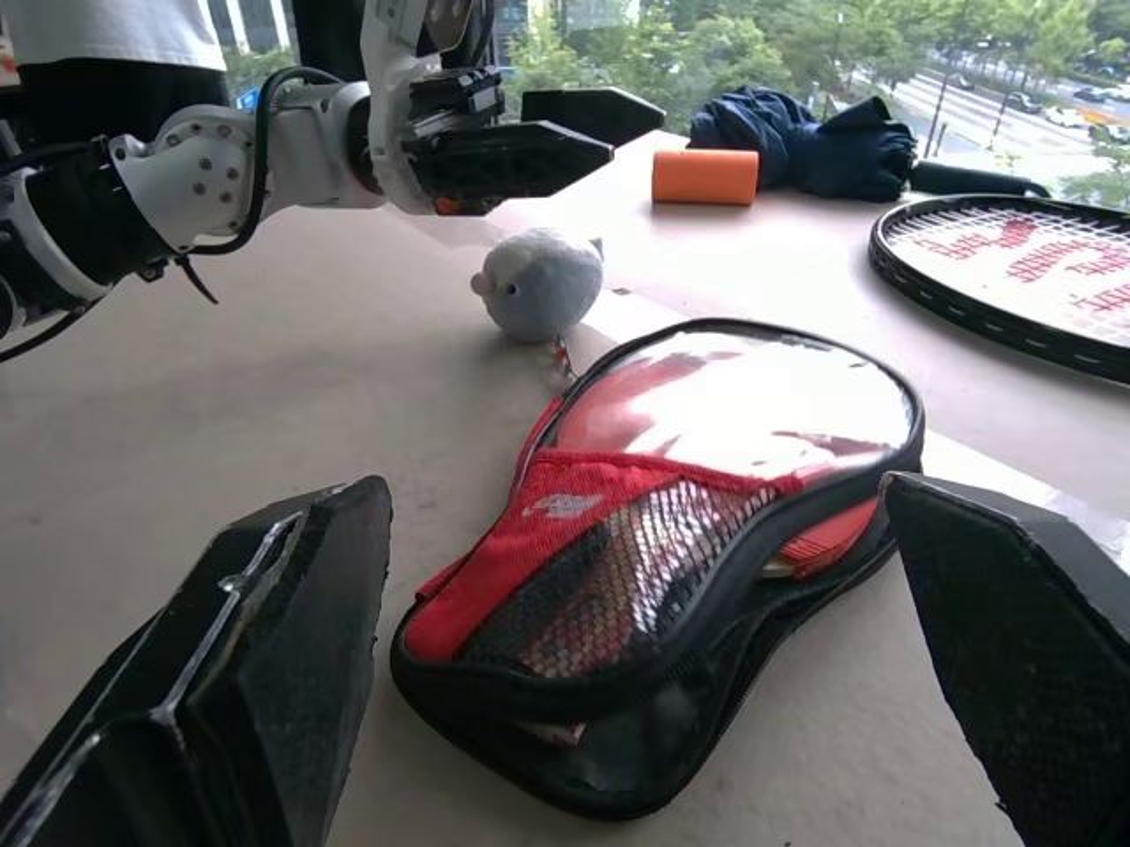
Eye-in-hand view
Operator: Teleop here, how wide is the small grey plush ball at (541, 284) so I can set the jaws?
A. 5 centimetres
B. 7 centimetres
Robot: B. 7 centimetres
